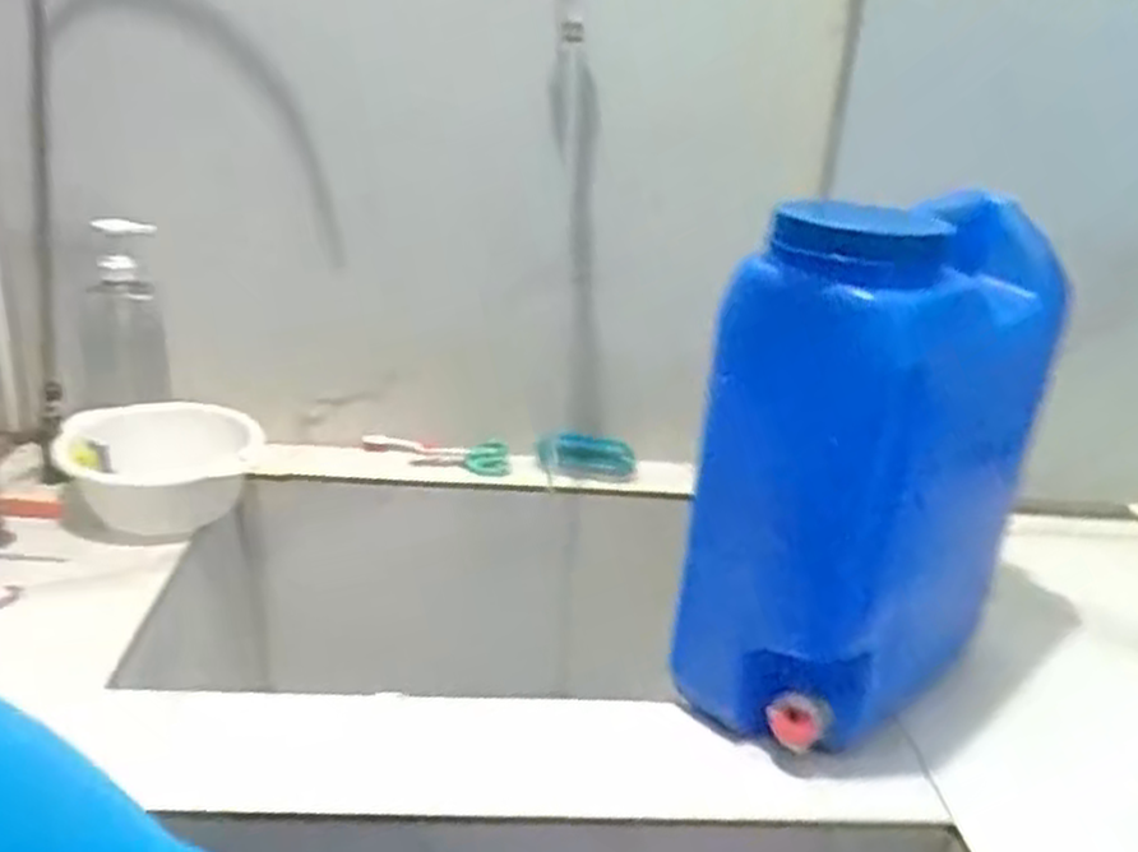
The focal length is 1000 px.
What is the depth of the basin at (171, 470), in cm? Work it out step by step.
Edges: (52, 447), (264, 447)
Actual span ≈ 22.9 cm
Apparent span = 264 − 52 = 212 px
Distance from the camera = focal length × actual span / apparent span = 1000 × 22.9 / 212 = 108.0 cm
